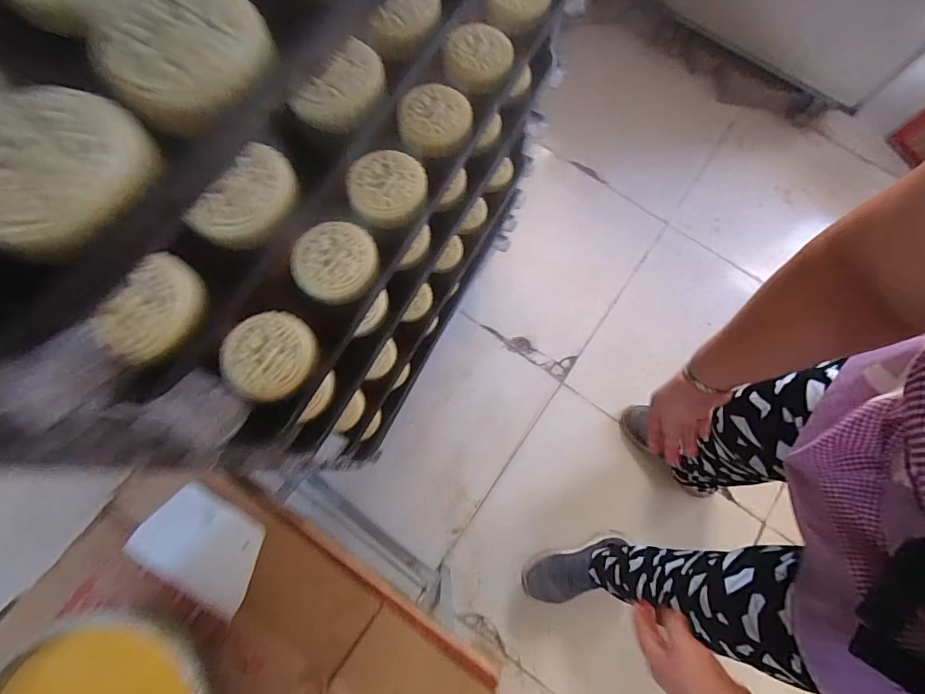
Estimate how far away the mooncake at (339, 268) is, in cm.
37.7
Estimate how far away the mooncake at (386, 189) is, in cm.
39.8
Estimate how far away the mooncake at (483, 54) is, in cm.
44.2
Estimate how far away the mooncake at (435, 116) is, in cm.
42.5
